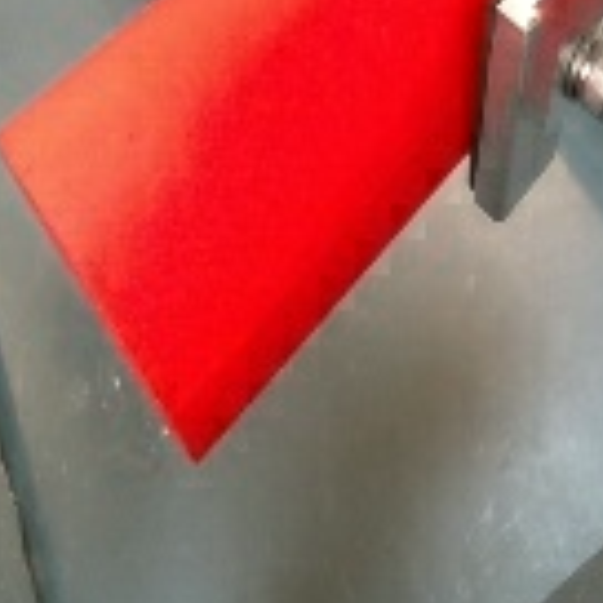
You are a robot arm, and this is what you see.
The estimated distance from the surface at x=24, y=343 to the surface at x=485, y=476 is 17.9 centimeters.
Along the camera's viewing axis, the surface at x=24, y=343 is 28.3 centimeters out.
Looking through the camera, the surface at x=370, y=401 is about 25.7 centimeters away.
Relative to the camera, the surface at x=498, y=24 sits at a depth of 9.7 centimeters.
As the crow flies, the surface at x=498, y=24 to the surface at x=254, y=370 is 5.3 centimeters.
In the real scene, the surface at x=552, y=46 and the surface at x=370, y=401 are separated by 16.7 centimeters, point to point.
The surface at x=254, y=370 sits 10.7 centimeters from the camera.
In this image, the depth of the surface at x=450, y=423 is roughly 25.0 centimeters.
